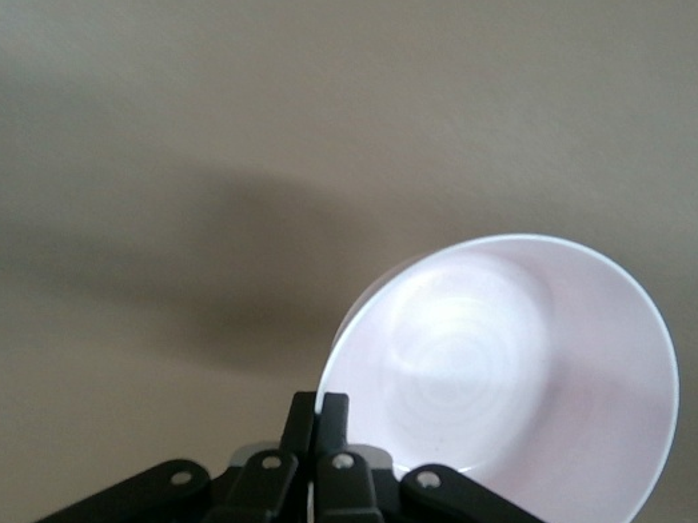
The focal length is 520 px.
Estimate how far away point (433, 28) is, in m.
0.302
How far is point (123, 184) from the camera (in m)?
0.296
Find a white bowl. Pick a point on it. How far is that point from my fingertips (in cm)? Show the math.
Where the fingertips would meet: pixel (320, 444), depth ~ 16.4 cm
White bowl: pixel (503, 359), depth ~ 20.0 cm
Forward = object depth - fingertip depth = 20.0 - 16.4 = 3.6 cm
Right of the fingertips ~ 6.9 cm
Down from the fingertips ~ -1.9 cm
Total distance = sqrt(forward**2 + right**2 + down**2) = sqrt(3.6**2 + 6.9**2 + (-1.9)**2) = 8.0 cm
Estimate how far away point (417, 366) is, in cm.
19.8
